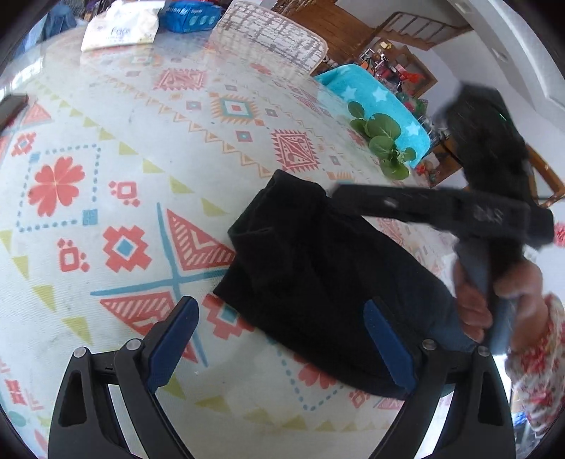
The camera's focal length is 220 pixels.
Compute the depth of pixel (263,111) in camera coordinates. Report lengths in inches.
10.3
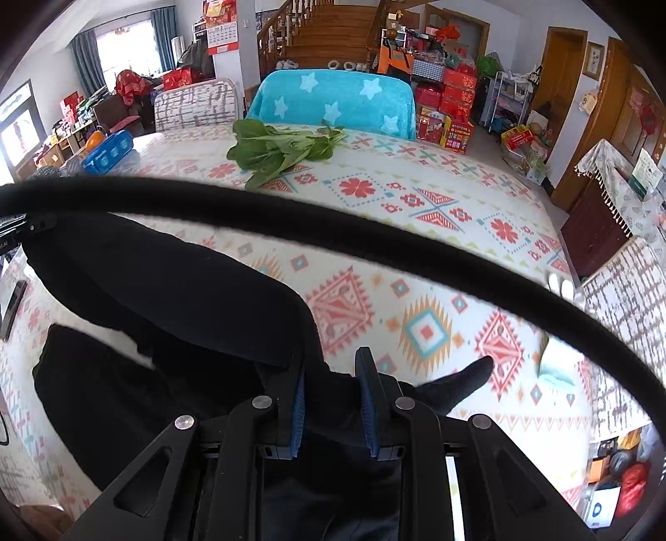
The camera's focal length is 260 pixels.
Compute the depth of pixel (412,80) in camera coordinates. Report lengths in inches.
71.7
